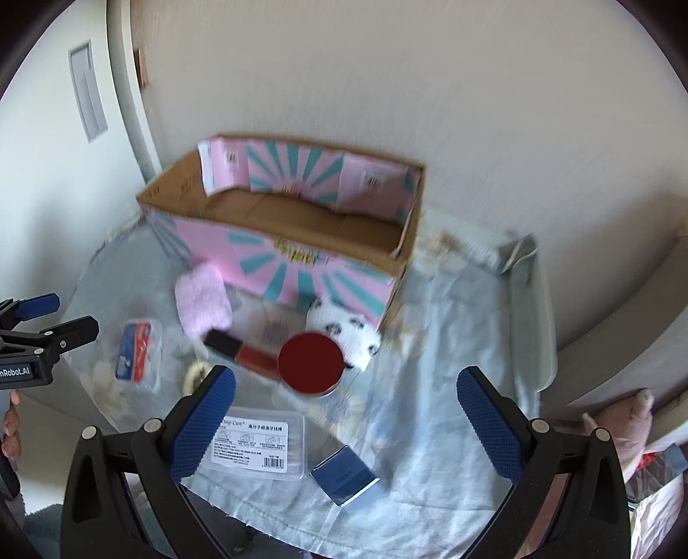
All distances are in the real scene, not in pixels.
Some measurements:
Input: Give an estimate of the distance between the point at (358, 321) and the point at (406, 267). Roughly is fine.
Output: 3 inches
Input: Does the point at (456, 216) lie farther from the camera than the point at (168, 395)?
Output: yes
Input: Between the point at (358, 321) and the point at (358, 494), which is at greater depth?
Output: the point at (358, 321)
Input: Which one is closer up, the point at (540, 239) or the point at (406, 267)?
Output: the point at (406, 267)
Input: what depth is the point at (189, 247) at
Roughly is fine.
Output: 9 inches
